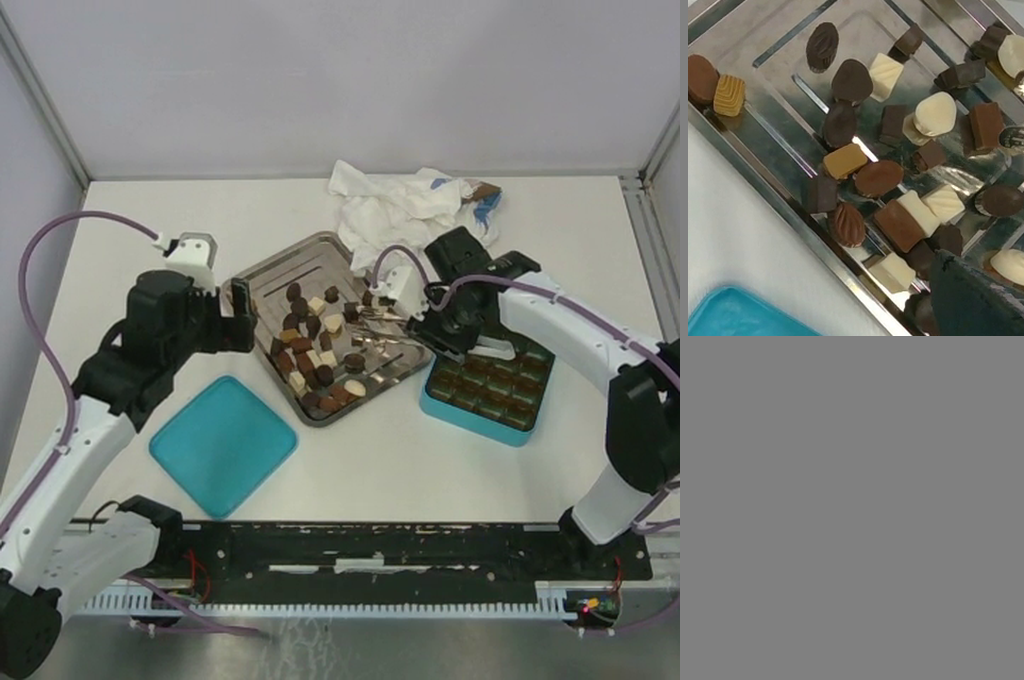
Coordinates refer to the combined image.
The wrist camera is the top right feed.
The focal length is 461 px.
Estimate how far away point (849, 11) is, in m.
0.377
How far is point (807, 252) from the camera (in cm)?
34.3
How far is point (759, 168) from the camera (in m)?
0.348
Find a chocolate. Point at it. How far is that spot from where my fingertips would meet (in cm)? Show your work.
Where the fingertips would meet: at (794, 258), depth: about 14.9 cm
Chocolate: at (879, 178), depth: about 34.0 cm
Forward = object depth - fingertip depth = 34.0 - 14.9 = 19.1 cm
Right of the fingertips: about 6.1 cm
Down from the fingertips: about -3.6 cm
Straight-line distance = sqrt(forward^2 + right^2 + down^2) = sqrt(19.1^2 + 6.1^2 + (-3.6)^2) = 20.4 cm
